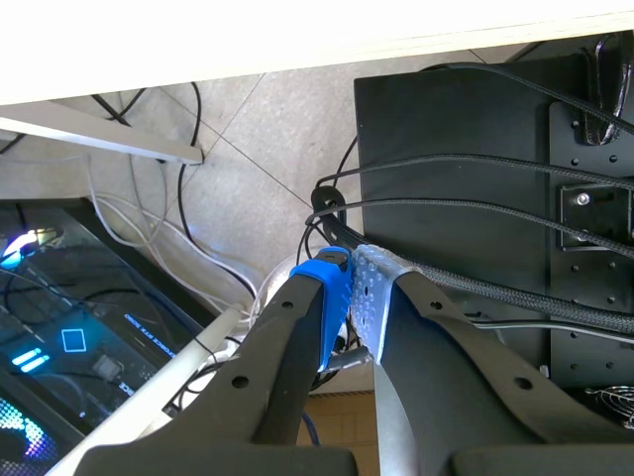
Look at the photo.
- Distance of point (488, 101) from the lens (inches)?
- 13.1 in.
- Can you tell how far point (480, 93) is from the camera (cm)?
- 33.3 cm.
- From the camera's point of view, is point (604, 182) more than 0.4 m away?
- No.
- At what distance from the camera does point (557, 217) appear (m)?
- 0.333 m.
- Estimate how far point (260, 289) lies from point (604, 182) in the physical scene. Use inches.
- 28.1 in.
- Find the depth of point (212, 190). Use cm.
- 88.7 cm.
